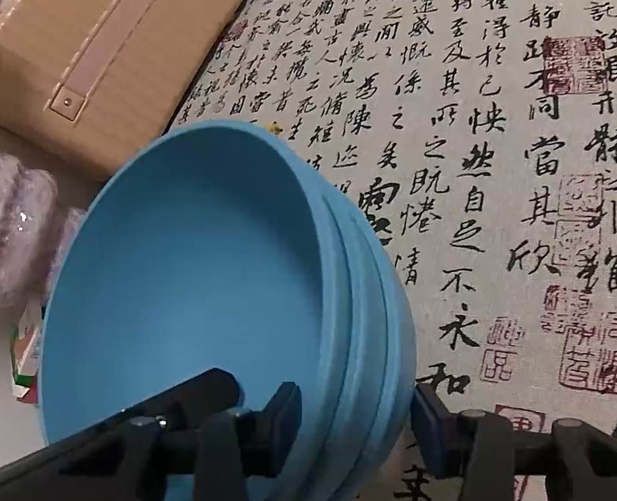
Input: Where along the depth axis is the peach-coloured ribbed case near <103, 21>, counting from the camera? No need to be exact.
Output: Somewhere near 37 centimeters.
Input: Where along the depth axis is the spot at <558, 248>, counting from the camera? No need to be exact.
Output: Somewhere near 18 centimeters.
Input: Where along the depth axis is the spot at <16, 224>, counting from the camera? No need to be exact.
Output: Somewhere near 32 centimeters.
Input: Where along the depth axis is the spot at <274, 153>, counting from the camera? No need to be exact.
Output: Somewhere near 13 centimeters.
